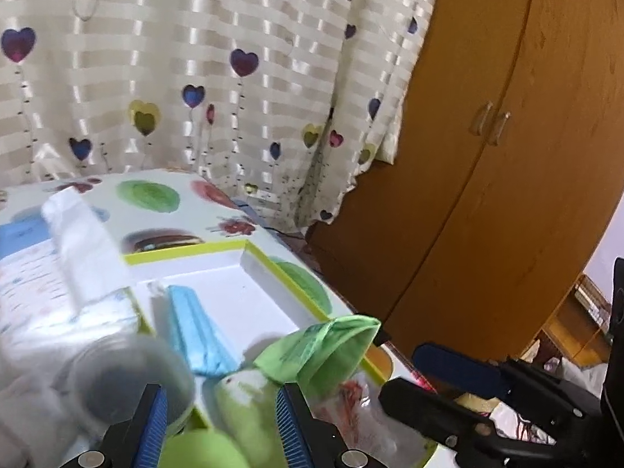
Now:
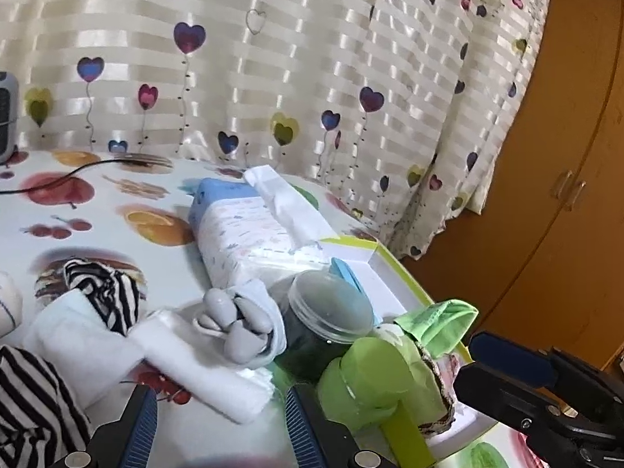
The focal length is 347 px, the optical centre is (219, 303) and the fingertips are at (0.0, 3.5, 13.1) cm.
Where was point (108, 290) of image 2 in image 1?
out of view
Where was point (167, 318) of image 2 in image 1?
out of view
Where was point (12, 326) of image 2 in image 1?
out of view
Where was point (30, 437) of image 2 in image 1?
out of view
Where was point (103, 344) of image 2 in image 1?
out of view
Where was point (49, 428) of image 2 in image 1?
out of view
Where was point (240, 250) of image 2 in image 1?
[9, 335]
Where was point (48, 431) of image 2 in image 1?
out of view
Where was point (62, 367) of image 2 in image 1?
out of view
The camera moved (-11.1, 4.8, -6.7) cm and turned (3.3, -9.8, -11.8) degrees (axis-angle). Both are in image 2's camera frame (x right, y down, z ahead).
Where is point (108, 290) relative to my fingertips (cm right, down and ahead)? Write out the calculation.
In image 1: out of view, so can't triangulate
Depth by eye ~ 21.9 cm
Right of the camera ~ -7.2 cm
Down from the camera ~ -0.9 cm
Offset = (right, down, depth) - fingertips = (-7.2, -0.9, 21.9) - (0.0, 3.5, 13.1) = (-7.2, -4.4, 8.8) cm
Between the fingers? no
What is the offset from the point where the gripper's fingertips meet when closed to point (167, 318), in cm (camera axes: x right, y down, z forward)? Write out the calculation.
In image 1: out of view, so can't triangulate
Depth by eye ~ 24.2 cm
Right of the camera = (x - centre x) * depth / focal length = (167 - 219) * 24.2 / 347 = -3.6 cm
Down from the camera = (y - centre y) * depth / focal length = (318 - 303) * 24.2 / 347 = 1.0 cm
Offset = (right, down, depth) - fingertips = (-3.6, 1.0, 24.2) - (0.0, 3.5, 13.1) = (-3.6, -2.5, 11.1) cm
Between the fingers? no
